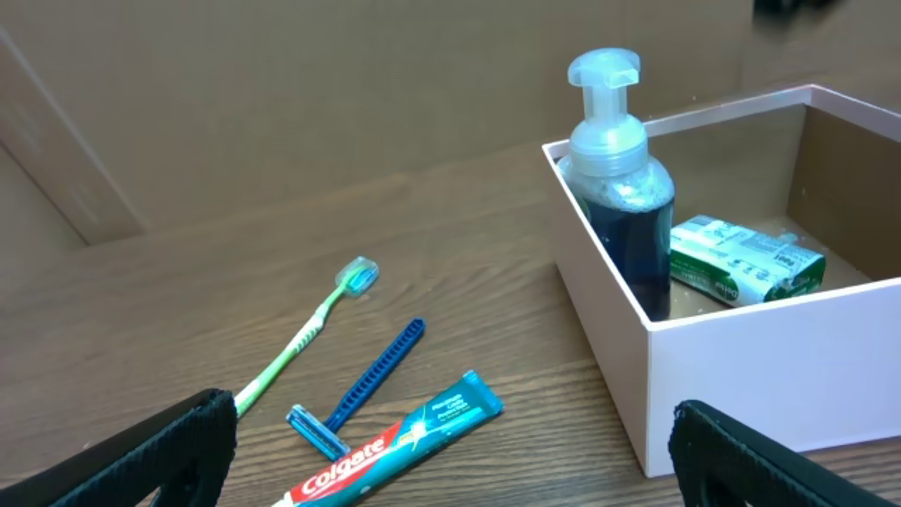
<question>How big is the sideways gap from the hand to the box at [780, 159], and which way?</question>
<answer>9.4 inches right</answer>
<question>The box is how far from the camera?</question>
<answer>12.9 inches</answer>
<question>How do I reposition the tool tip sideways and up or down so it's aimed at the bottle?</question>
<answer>3.5 inches right; 0.0 inches up</answer>
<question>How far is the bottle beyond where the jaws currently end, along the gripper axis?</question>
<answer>6.6 inches</answer>
